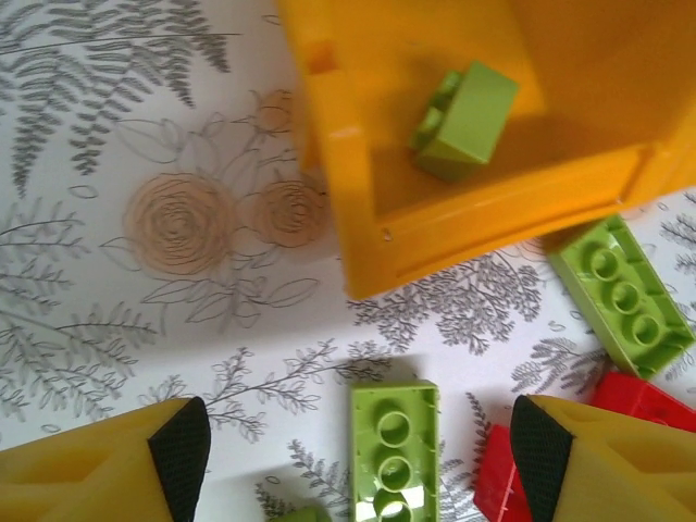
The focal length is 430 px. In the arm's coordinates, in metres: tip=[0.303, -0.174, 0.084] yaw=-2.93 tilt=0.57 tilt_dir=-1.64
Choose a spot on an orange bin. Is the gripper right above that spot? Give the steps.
Orange bin: at (360, 162)
Where the gripper would land: (326, 368)
Offset right in the picture ≈ 0.001 m
Offset up in the picture ≈ 0.057 m
Picture right, in the arm's axes = (cos(yaw), sin(yaw)) = (cos(-2.93), sin(-2.93)) = (-0.978, -0.210)
Picture up, in the arm's axes = (-sin(yaw), cos(yaw)) = (0.210, -0.978)
Move = offset right · picture right + offset up · picture up = 0.001 · (-0.978, -0.210) + 0.057 · (0.210, -0.978) = (0.011, -0.056) m
Goal = tip + move = (0.303, -0.174) + (0.011, -0.056) = (0.314, -0.230) m
Length of the move = √(0.011² + (-0.056)²) = 0.057 m
Lined up (within 0.02 m)? 0.057 ≥ 0.02, so no
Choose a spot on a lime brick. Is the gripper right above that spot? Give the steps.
Lime brick: at (394, 451)
Where the gripper would land: (326, 368)
Offset right in the picture ≈ 0.024 m
Offset up in the picture ≈ -0.031 m
Picture right, in the arm's axes = (cos(yaw), sin(yaw)) = (cos(-2.93), sin(-2.93)) = (-0.978, -0.210)
Picture up, in the arm's axes = (-sin(yaw), cos(yaw)) = (0.210, -0.978)
Move = offset right · picture right + offset up · picture up = 0.024 · (-0.978, -0.210) + (-0.031) · (0.210, -0.978) = (-0.030, 0.025) m
Goal = tip + move = (0.303, -0.174) + (-0.030, 0.025) = (0.273, -0.149) m
Length of the move = √((-0.030)² + 0.025²) = 0.039 m
Lined up (within 0.02 m)? 0.039 ≥ 0.02, so no
